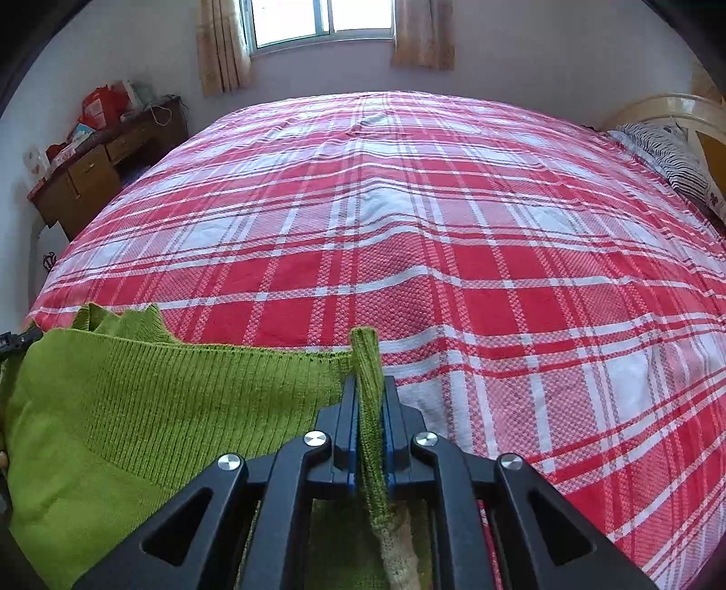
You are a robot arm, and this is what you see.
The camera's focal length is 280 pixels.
How far does the camera sit from the spot at [251, 305]? Answer in cm. Just the number.
16
distance camera the spot at [279, 97]
Answer in cm. Just the number.
140
In this picture, how far from the camera is the spot at [395, 171]? Answer in cm. Just the number.
26
How far off is the spot at [275, 357] from whoever took this picture? Answer in cm. Just the number.
13
